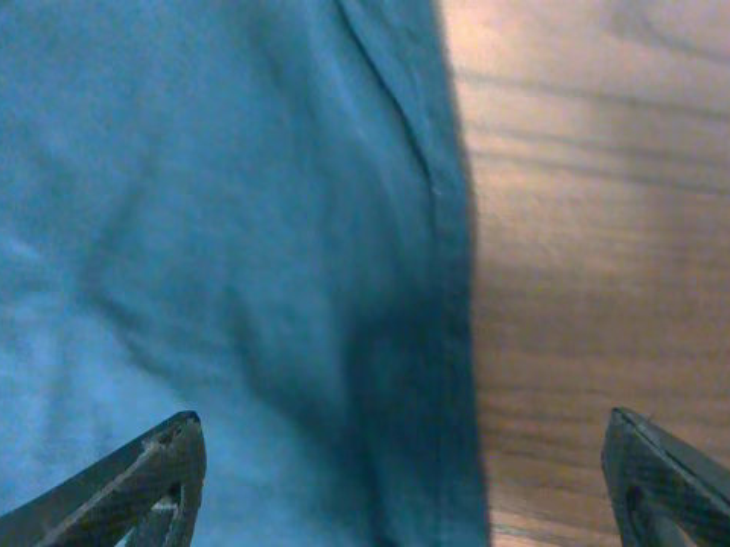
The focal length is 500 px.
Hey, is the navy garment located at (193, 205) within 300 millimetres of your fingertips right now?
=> yes
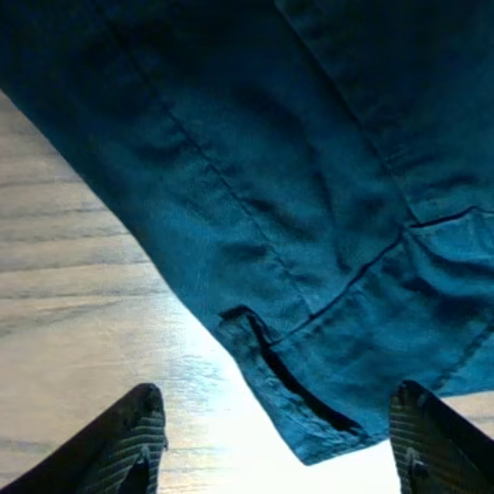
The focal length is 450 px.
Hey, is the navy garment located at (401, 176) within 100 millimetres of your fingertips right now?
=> yes
